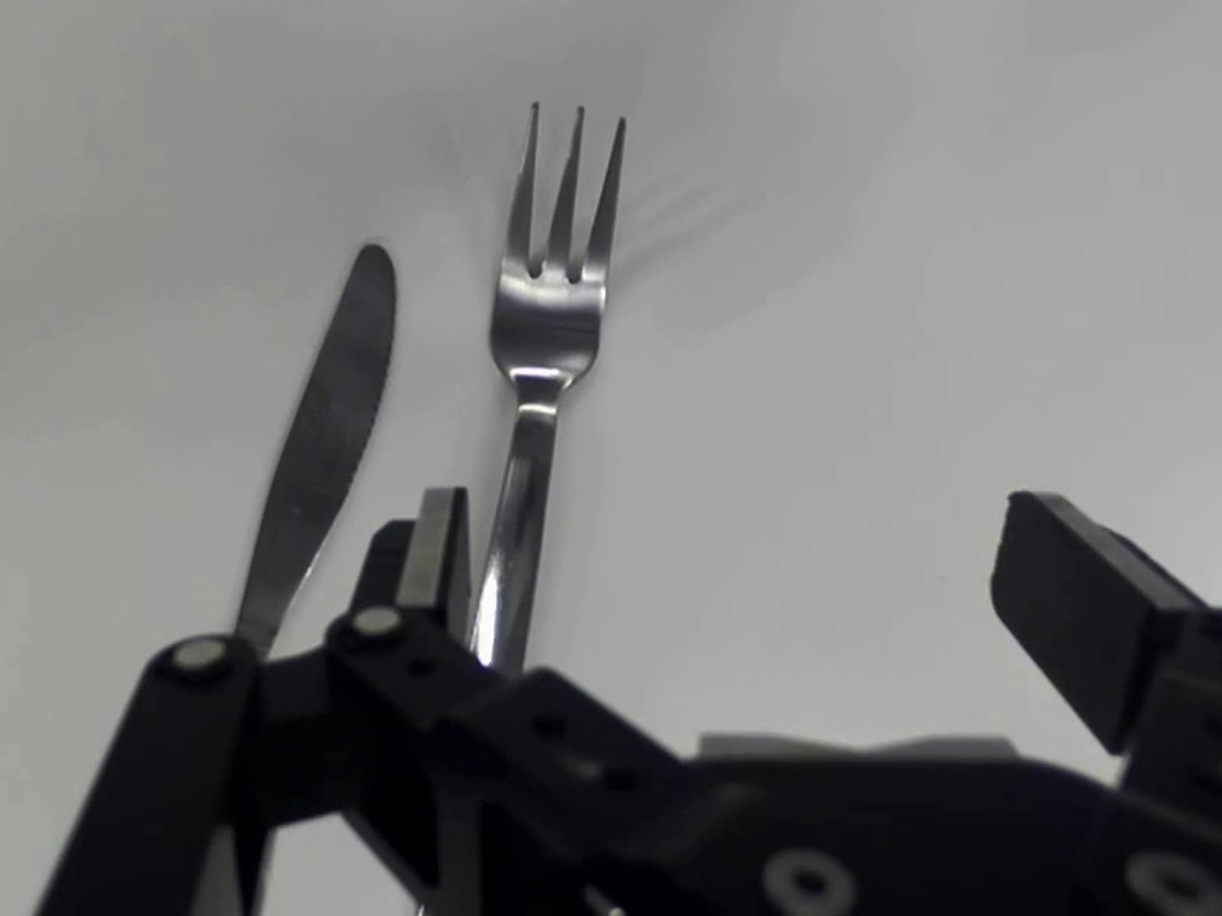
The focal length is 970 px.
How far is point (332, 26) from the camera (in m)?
0.218
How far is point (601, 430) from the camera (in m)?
0.224
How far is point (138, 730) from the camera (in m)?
0.095
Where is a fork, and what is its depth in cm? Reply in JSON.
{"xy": [547, 287], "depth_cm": 22.1}
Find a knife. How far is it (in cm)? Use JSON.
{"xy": [340, 400], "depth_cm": 21.9}
